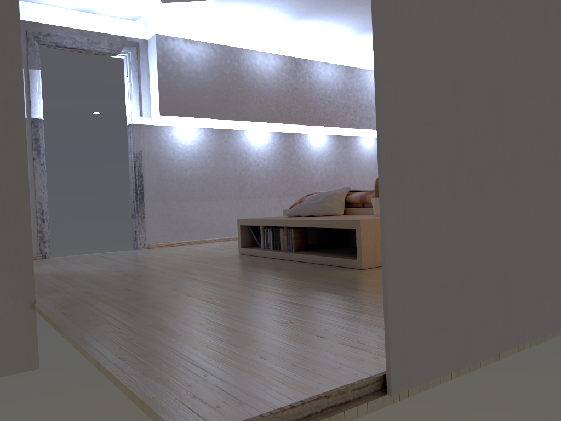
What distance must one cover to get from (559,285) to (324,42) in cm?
508

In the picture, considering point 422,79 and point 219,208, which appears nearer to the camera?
point 422,79

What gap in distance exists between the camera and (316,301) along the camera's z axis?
2129 mm

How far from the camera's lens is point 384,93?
3.52 ft

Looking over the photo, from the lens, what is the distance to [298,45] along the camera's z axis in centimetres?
603

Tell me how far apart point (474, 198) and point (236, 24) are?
460 cm

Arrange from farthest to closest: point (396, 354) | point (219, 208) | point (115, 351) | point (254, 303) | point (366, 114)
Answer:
point (366, 114) → point (219, 208) → point (254, 303) → point (115, 351) → point (396, 354)

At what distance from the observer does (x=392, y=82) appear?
109cm

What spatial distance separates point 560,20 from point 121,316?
1.92m

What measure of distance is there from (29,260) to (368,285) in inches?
66.0

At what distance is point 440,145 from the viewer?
1.19 m

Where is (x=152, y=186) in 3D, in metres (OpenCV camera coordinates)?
(-1.36, -0.25, 5.16)

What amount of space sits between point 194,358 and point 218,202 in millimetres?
4263

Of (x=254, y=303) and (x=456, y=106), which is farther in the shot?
(x=254, y=303)

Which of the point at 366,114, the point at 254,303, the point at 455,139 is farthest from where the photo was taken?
the point at 366,114

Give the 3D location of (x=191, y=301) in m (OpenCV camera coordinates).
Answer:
(-0.41, 0.42, 2.26)

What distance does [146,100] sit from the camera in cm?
512

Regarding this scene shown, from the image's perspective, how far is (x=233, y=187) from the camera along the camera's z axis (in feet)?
18.8

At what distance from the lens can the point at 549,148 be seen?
4.91 ft

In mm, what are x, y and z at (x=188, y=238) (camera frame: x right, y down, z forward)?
(-1024, 307, 5387)

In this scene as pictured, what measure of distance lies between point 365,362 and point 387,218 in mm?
459

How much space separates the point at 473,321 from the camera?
4.13 ft

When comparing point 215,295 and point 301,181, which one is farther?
point 301,181
